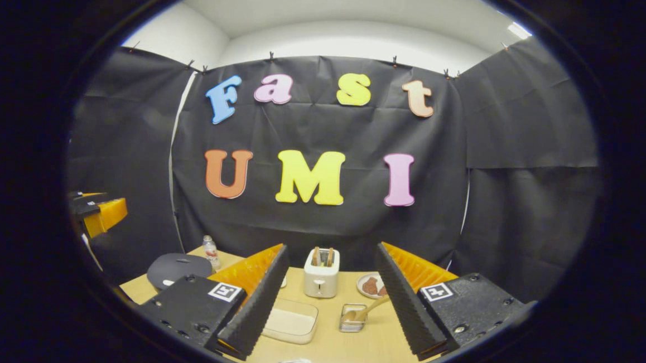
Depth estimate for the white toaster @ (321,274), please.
The camera is 54.7cm from the white toaster @ (321,274).
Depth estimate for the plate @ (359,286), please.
The camera is 63.0cm from the plate @ (359,286).
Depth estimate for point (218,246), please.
The camera is 90.4cm from point (218,246).
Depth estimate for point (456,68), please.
The camera is 81.4cm from point (456,68).
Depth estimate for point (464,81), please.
The camera is 70.6cm from point (464,81).
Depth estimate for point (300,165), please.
The camera is 93.1cm from point (300,165).
